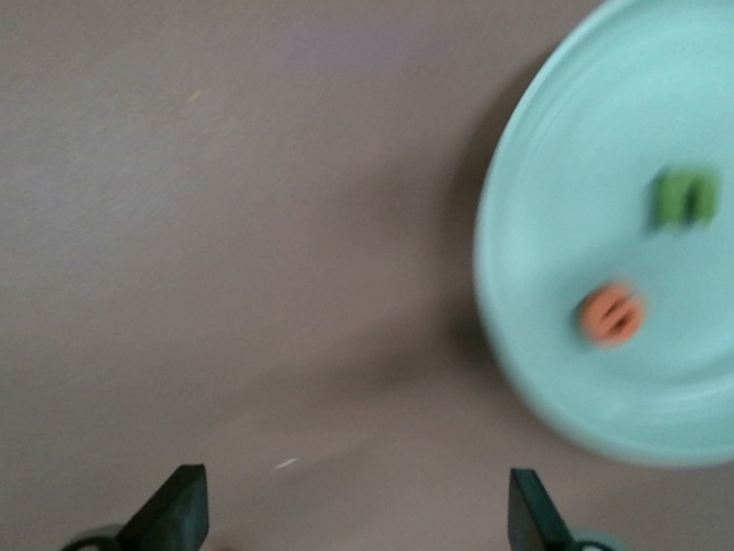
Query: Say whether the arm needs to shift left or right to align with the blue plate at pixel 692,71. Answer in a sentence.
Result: To center on the blue plate at pixel 692,71, the arm must translate right.
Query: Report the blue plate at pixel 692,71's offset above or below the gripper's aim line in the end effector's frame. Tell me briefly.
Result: You'd move 14.1 centimeters up.
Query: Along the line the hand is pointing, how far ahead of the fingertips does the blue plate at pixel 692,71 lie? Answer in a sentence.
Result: The along-axis distance from the fingertips to the blue plate at pixel 692,71 works out to 5.0 centimeters.
